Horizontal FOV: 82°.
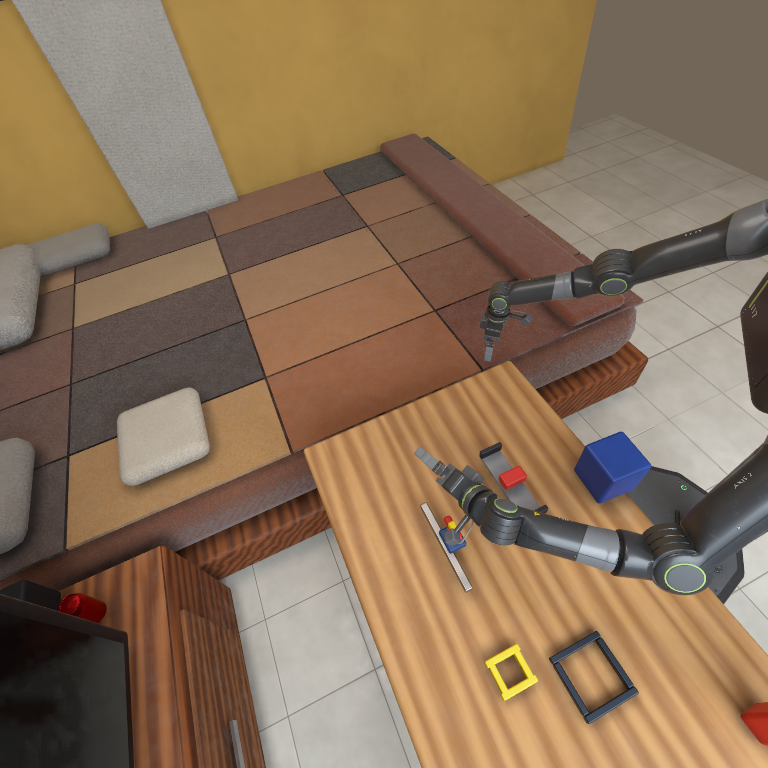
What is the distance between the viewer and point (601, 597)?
946 mm

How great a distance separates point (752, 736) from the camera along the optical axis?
30.91 inches

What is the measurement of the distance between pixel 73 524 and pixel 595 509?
1.577m

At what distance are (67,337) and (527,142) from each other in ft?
10.924

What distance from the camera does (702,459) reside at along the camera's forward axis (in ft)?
6.276

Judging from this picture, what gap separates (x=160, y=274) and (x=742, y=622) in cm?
287.4

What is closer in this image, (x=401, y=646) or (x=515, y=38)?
(x=401, y=646)

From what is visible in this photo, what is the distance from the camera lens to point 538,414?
1.246 metres

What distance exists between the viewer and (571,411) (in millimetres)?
2022

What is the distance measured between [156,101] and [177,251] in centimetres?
70.7

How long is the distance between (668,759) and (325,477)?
88.9cm

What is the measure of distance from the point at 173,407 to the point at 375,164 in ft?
6.510

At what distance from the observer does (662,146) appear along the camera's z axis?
357.7 cm

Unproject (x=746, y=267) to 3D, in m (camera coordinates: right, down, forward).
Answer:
(2.167, -0.696, 2.612)

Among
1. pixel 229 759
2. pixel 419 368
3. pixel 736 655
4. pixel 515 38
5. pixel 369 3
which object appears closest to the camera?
pixel 736 655

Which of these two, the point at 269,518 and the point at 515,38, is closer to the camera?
the point at 269,518

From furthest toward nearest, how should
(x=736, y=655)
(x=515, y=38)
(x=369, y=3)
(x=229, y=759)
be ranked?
(x=515, y=38)
(x=369, y=3)
(x=229, y=759)
(x=736, y=655)

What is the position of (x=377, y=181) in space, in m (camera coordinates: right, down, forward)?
(-0.039, -1.202, 2.594)

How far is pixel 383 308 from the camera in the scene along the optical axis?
1903 millimetres

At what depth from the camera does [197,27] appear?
213.7cm

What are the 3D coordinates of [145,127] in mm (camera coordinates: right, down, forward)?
(-1204, -1295, 2207)

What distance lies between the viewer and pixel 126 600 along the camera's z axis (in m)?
1.262

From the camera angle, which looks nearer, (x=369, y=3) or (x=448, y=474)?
(x=448, y=474)
